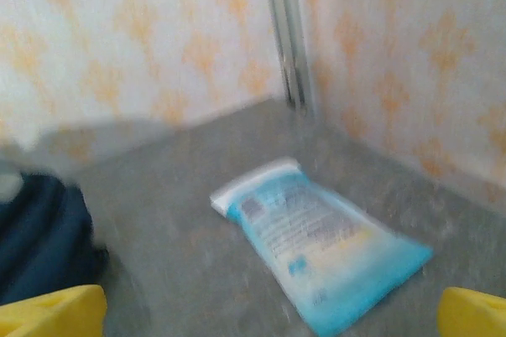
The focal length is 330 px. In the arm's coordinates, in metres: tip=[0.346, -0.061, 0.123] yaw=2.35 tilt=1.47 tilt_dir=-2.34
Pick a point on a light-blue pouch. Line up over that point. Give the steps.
Light-blue pouch: pixel (324, 250)
Spot straight below the gripper: below the picture
Offset right in the picture ≈ 0.017 m
Offset up in the picture ≈ 0.117 m
Picture right, in the arm's axes = (cos(yaw), sin(yaw)) = (cos(2.35), sin(2.35)) = (-0.703, 0.711)
Picture up, in the arm's axes = (-sin(yaw), cos(yaw)) = (-0.711, -0.703)
Move = offset right * picture right + offset up * picture up = 0.017 * (-0.703, 0.711) + 0.117 * (-0.711, -0.703) = (-0.095, -0.070) m
Goal = tip + move = (0.346, -0.061) + (-0.095, -0.070) = (0.251, -0.131) m
Distance to move = sqrt((-0.095)^2 + (-0.070)^2) = 0.118 m
Lined up to begin with (within 0.02 m)? 0.118 >= 0.02, so no
